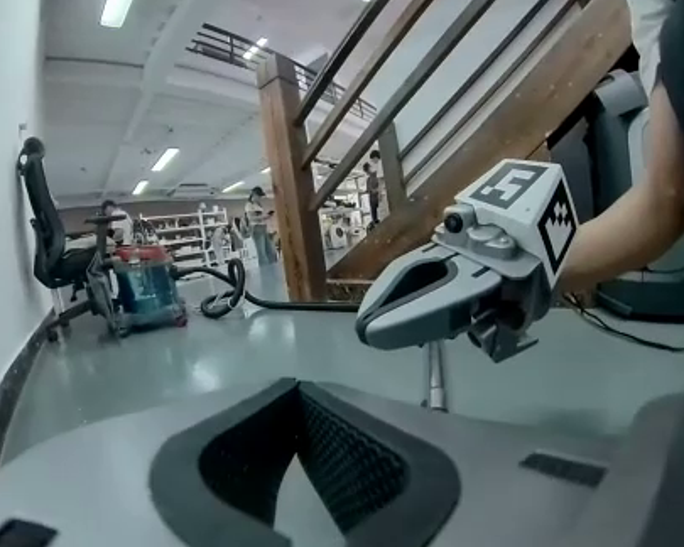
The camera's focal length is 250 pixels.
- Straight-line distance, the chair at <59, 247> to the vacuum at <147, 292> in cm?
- 57.3 cm.
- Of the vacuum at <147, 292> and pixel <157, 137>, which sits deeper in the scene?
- Pixel <157, 137>.
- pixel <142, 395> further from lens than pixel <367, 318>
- Yes.
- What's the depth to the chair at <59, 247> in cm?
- 82.5 cm.
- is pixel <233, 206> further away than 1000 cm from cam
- No.
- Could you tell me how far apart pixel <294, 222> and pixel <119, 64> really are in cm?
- 304.1 cm.
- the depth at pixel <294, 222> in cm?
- 118.5 cm.
